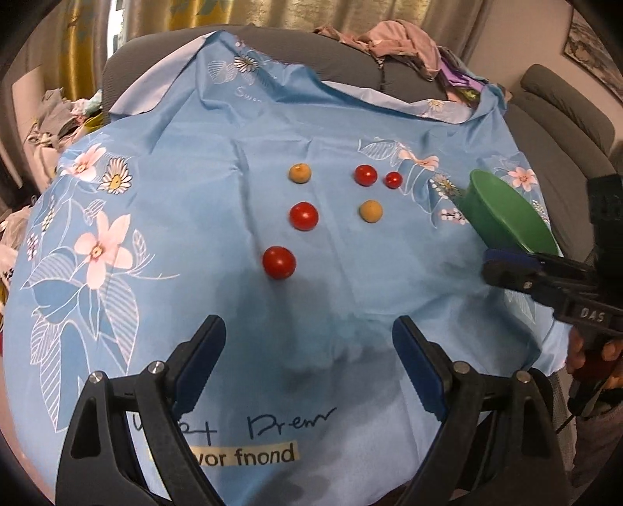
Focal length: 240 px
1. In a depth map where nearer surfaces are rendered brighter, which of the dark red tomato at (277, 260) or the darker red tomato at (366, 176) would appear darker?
the darker red tomato
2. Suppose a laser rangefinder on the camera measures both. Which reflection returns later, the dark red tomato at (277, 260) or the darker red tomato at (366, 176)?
the darker red tomato
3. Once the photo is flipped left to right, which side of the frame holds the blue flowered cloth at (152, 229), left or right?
right
